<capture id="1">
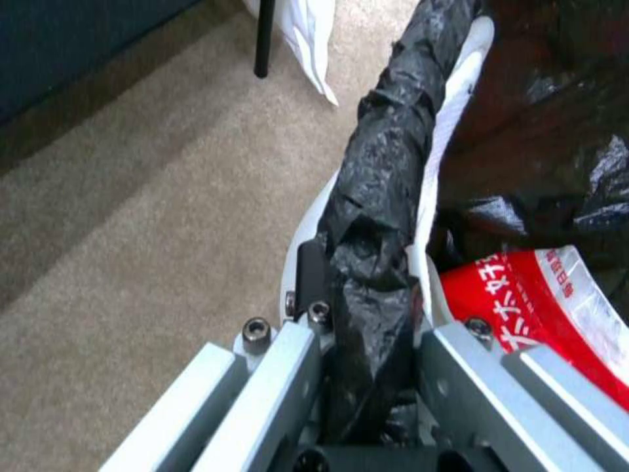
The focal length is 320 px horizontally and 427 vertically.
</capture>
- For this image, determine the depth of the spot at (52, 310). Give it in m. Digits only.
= 0.380
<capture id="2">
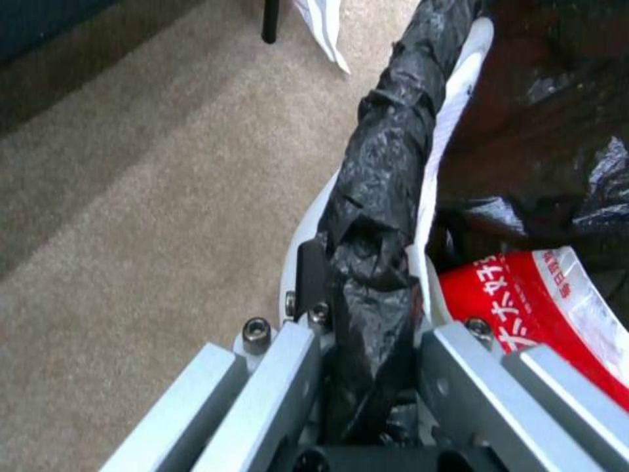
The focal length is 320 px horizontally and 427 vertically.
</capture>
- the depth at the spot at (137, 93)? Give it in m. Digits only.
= 0.471
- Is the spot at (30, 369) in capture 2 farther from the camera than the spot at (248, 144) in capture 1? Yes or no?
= no
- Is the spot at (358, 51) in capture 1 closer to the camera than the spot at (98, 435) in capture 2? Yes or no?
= no
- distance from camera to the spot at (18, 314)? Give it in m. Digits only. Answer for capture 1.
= 0.370
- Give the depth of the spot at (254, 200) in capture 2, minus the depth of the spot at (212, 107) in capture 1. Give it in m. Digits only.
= -0.084
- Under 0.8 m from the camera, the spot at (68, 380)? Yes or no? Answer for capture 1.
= yes
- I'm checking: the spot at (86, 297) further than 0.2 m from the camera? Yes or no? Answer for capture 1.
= yes
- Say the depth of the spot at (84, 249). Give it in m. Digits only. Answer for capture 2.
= 0.384
